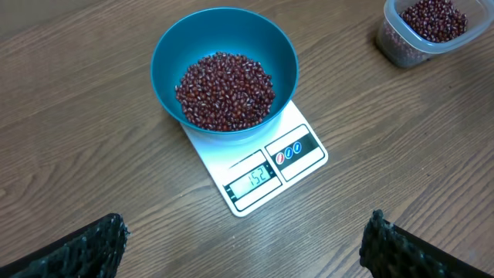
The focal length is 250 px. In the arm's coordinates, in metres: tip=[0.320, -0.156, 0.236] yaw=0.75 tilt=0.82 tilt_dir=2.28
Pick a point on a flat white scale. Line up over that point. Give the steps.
Flat white scale: at (265, 174)
Where the gripper would land: (238, 232)
Error right in the picture: about 0.034 m
Error up in the picture: about 0.073 m
Picture right, in the arm's axes = (cos(yaw), sin(yaw)) = (cos(0.75), sin(0.75)) = (0.732, 0.682)
Picture up, in the arm's axes = (-sin(yaw), cos(yaw)) = (-0.682, 0.732)
Move = error right * picture right + error up * picture up = 0.034 * (0.732, 0.682) + 0.073 * (-0.682, 0.732) = (-0.025, 0.077) m
Target = tip + move = (0.320, -0.156) + (-0.025, 0.077) = (0.295, -0.079) m
Distance to move = sqrt((-0.025)^2 + 0.077^2) = 0.081 m
Lined up before the move (within 0.02 m)? 0.081 >= 0.02, so no
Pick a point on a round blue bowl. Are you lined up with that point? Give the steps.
Round blue bowl: at (171, 46)
Where the gripper would land: (238, 232)
Error right in the picture: about -0.087 m
Error up in the picture: about 0.213 m
Picture right, in the arm's axes = (cos(yaw), sin(yaw)) = (cos(0.75), sin(0.75)) = (0.732, 0.682)
Picture up, in the arm's axes = (-sin(yaw), cos(yaw)) = (-0.682, 0.732)
Move = error right * picture right + error up * picture up = -0.087 * (0.732, 0.682) + 0.213 * (-0.682, 0.732) = (-0.209, 0.097) m
Target = tip + move = (0.320, -0.156) + (-0.209, 0.097) = (0.111, -0.059) m
Distance to move = sqrt((-0.209)^2 + 0.097^2) = 0.230 m
Lined up (within 0.02 m)? 0.230 >= 0.02, so no
